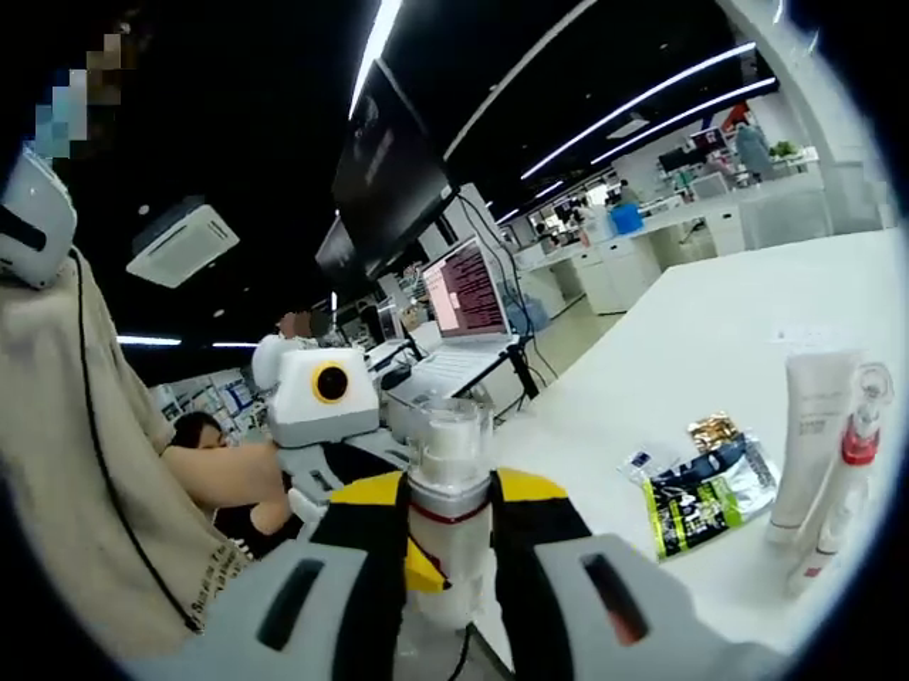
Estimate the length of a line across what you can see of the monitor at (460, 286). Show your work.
Real span ≈ 21.5 cm
Edges: (449, 252), (476, 336)
Span in the image = √((476 − 449)² + (336 − 252)²) = 88 px
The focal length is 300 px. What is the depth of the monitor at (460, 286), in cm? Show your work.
Distance = focal length × real span ÷ span in the image = 300 × 21.5 ÷ 88 = 73.3 cm
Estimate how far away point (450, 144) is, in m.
3.20
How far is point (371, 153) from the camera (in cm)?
55.0
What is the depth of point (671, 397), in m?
0.37
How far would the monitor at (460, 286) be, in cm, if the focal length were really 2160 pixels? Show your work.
Distance = focal length × real span ÷ span in the image = 2160 × 21.5 ÷ 88 = 527.7 cm
